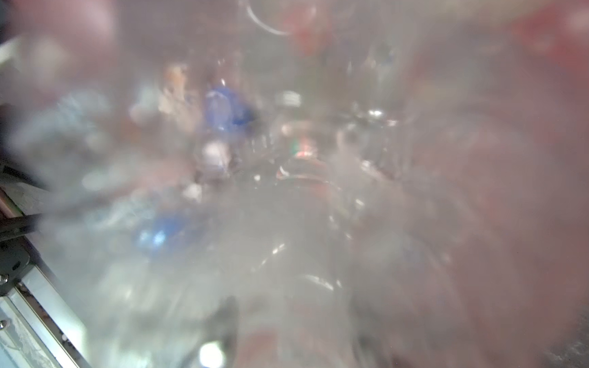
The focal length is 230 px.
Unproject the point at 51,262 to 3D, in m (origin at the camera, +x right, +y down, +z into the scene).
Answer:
(-0.321, 0.097, 0.298)

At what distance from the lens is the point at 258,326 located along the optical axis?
271 mm

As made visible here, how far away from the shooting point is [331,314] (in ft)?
0.904

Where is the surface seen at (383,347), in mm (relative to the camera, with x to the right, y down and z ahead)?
(101, 174, 268)

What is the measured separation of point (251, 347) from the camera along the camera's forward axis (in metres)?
0.262

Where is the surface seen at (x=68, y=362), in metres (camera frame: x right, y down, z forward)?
(-0.263, 0.195, 0.267)

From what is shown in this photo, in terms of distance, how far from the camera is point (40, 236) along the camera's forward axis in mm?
307

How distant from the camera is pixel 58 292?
28.8 centimetres

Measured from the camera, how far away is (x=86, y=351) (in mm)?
271

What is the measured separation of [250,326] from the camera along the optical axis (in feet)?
0.890

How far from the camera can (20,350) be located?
0.266 meters

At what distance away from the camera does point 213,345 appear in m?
0.269
